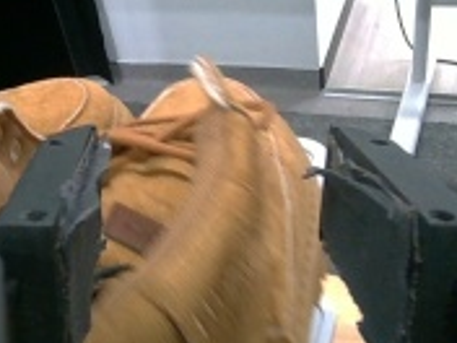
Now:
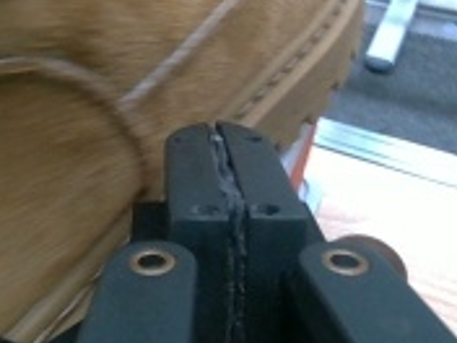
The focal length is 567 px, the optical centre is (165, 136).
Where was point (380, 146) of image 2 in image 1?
hidden
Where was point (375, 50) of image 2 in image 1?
[393, 144]
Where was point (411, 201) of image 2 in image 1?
hidden
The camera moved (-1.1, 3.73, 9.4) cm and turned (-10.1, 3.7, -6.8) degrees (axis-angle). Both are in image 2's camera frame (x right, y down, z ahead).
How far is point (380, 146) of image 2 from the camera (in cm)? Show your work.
Match in image 1: hidden, so can't triangulate
Depth ≈ 121.7 cm
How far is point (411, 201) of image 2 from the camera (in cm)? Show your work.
Match in image 1: hidden, so can't triangulate
Depth ≈ 37.0 cm
